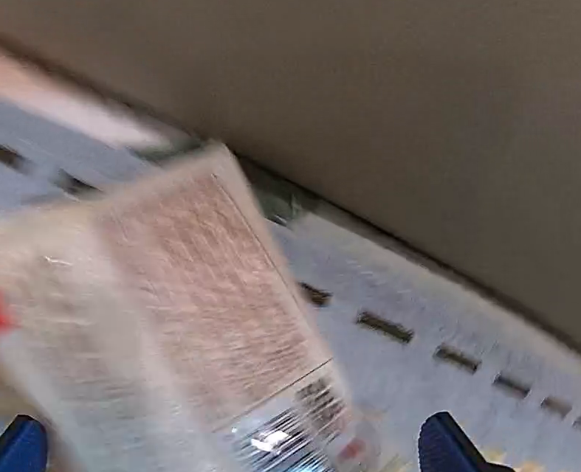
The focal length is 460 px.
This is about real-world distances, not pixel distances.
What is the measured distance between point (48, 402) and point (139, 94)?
0.107 m

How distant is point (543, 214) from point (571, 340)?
0.106m

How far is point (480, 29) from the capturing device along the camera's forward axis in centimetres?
11.3

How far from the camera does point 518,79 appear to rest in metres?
0.121

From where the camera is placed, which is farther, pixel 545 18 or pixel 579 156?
pixel 579 156

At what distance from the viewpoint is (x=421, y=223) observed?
176 mm

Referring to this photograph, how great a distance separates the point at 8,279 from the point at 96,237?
0.094 feet

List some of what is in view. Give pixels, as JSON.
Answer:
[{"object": "cream-coloured snack bag", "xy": [156, 373]}]

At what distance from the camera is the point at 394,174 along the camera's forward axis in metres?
0.161

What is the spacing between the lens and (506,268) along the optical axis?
186 mm

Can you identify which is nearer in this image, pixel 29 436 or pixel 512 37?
pixel 29 436

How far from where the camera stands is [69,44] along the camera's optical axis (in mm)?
136

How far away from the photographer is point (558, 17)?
4.01 inches

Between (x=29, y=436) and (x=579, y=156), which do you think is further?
(x=579, y=156)

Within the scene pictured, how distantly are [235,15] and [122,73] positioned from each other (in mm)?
47

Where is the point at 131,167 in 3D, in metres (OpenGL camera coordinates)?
(-0.053, 0.024, -0.147)

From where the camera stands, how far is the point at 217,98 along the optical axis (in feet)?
0.485

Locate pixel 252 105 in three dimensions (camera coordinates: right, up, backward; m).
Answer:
(-0.012, 0.044, -0.148)
